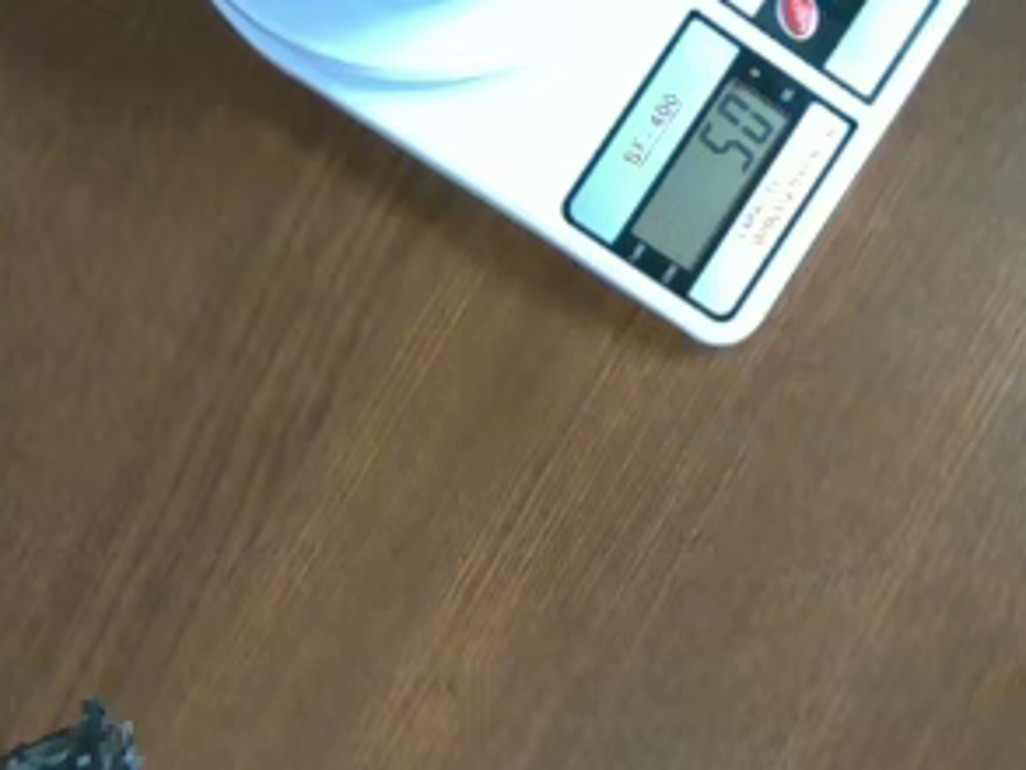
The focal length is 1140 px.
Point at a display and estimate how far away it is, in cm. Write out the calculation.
Location: (733, 141)
Endpoints: (661, 249), (762, 98)
Apparent span = sqrt((762 - 661)^2 + (249 - 98)^2) = 182 px
Actual span ≈ 5.0 cm
Depth = focal length * actual span / apparent span = 1140 * 5.0 / 182 = 31.3 cm
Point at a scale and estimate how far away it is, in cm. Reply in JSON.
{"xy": [649, 82], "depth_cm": 31.0}
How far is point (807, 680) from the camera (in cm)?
32.3
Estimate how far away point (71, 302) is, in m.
0.327
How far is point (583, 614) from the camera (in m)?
0.323
